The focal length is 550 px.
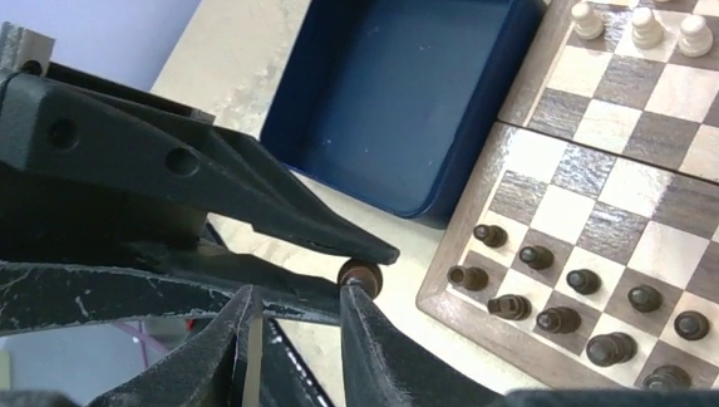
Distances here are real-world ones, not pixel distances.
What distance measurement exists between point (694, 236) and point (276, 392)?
1.113 ft

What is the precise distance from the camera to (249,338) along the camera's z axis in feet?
0.337

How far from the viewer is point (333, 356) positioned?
46.1 cm

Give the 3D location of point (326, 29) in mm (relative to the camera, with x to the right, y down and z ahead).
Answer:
(-30, -154, 496)

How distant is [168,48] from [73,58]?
0.394ft

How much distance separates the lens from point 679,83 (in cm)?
33.2

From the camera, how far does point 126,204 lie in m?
0.168

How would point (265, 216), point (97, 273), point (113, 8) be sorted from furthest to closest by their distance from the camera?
1. point (113, 8)
2. point (265, 216)
3. point (97, 273)

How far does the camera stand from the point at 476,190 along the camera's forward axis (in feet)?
1.276

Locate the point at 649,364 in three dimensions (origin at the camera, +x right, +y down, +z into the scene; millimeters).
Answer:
(159, 90, 310)

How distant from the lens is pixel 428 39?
46.5 cm

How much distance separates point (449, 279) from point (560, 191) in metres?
0.088

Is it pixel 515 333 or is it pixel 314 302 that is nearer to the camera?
pixel 314 302

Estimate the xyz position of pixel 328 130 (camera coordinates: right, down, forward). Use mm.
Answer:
(-30, -67, 508)

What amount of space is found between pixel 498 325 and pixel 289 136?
0.836ft

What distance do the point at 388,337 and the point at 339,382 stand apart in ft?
1.226

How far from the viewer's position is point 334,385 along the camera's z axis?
454mm

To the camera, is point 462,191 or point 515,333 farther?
point 462,191

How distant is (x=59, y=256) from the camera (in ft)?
0.462

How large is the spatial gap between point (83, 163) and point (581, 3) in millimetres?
323

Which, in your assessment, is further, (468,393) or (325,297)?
(325,297)

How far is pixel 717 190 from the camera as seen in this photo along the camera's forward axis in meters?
0.310

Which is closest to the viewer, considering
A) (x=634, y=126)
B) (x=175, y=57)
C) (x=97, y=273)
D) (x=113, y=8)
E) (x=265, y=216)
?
(x=97, y=273)
